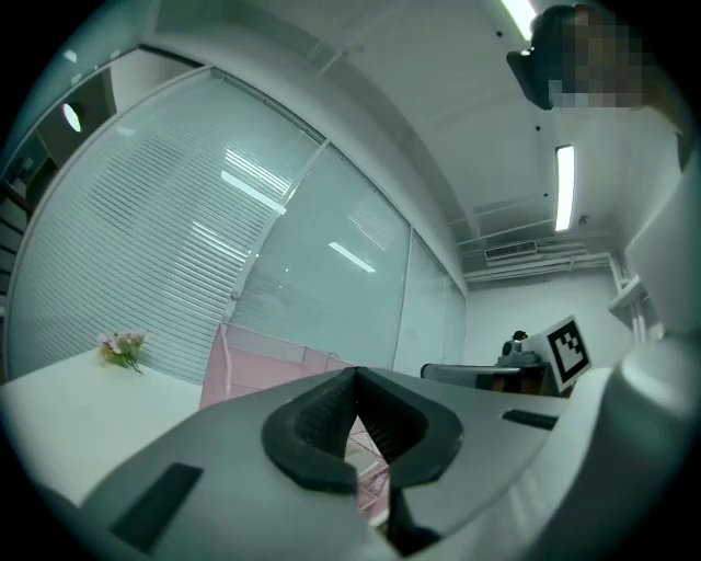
The spot at (392, 213) appears at a camera distance of 1.39 m.
As for the spot at (352, 328) and the spot at (431, 421), the farther away is the spot at (352, 328).
Of the spot at (289, 276) and the spot at (323, 144), the shallower in depth is the spot at (289, 276).
Measured from the camera, the spot at (359, 138) is 1.23 m away.
Measured in 3D, the distance from the spot at (392, 213) to the spot at (289, 276) is 1.10 m.
